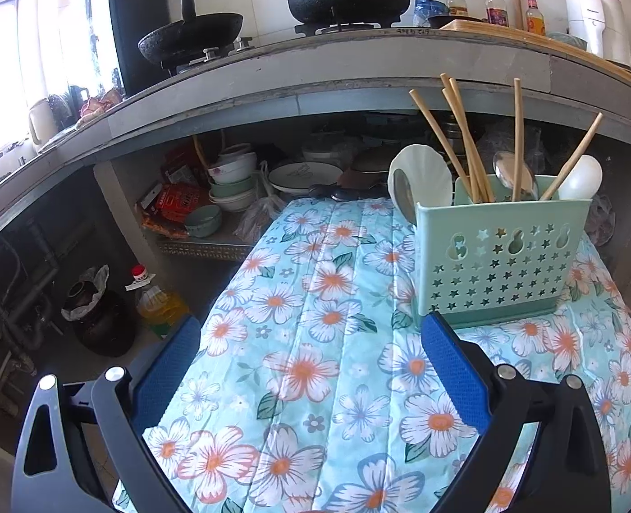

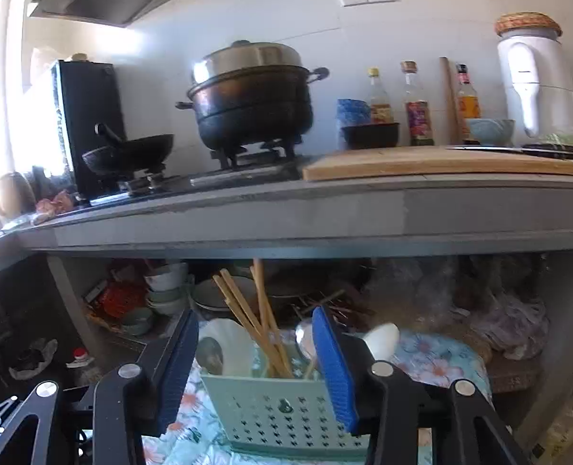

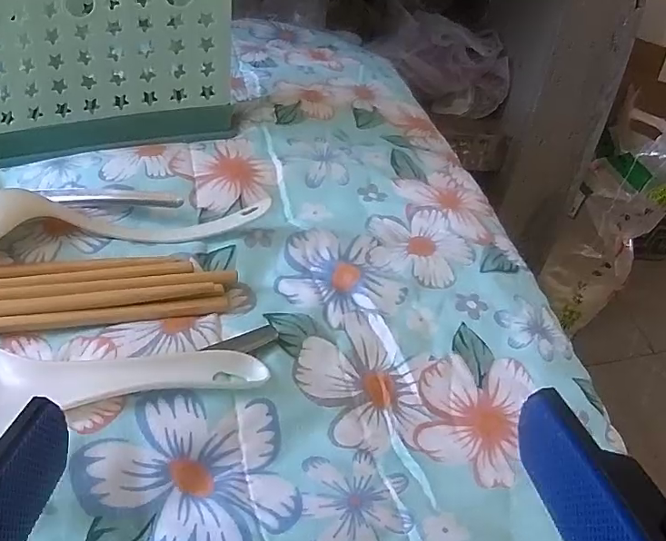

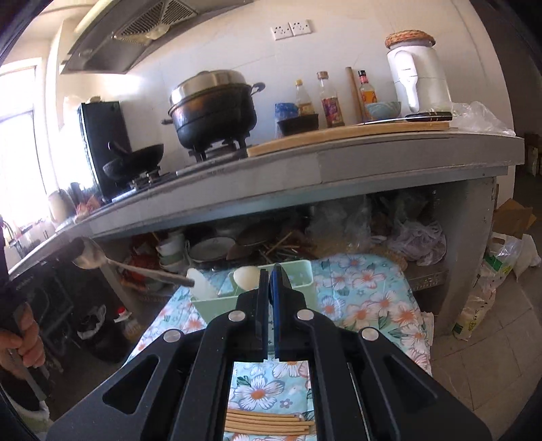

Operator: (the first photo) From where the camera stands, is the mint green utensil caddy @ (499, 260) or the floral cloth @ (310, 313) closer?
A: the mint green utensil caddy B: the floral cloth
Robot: A
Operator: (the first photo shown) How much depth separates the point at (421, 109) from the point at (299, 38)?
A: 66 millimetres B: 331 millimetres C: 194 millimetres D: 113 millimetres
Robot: A
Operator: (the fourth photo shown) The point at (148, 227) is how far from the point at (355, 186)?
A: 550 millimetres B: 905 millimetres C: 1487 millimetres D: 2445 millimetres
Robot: A
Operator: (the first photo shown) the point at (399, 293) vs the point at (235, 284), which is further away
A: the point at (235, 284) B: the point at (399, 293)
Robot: A
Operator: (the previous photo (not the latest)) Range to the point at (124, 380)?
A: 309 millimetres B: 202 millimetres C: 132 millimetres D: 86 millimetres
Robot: B
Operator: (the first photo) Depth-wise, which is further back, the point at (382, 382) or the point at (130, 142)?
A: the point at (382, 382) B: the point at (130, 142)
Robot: B
